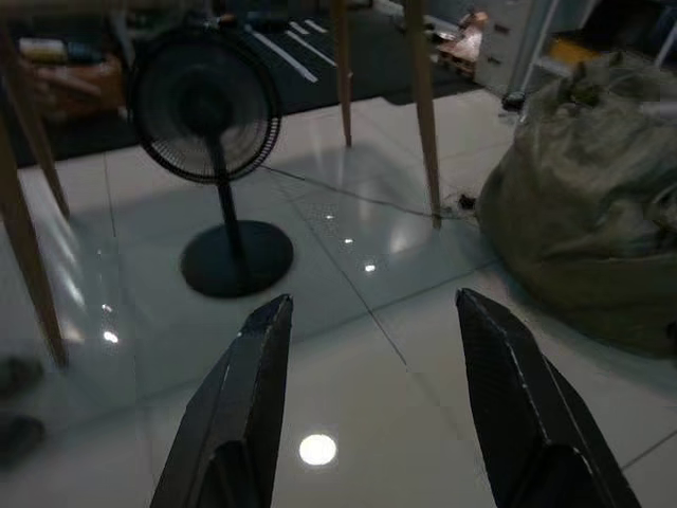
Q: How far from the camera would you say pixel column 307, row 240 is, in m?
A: That's 1.266 m.
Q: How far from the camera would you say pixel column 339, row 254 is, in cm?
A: Maybe 122.2 cm.
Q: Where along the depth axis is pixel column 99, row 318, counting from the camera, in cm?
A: About 104.8 cm from the camera.
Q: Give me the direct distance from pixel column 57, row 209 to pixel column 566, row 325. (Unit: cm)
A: It comes to 151.5 cm.
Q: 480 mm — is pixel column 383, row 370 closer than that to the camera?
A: No.
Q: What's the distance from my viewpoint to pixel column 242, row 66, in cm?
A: It's 92.3 cm away.
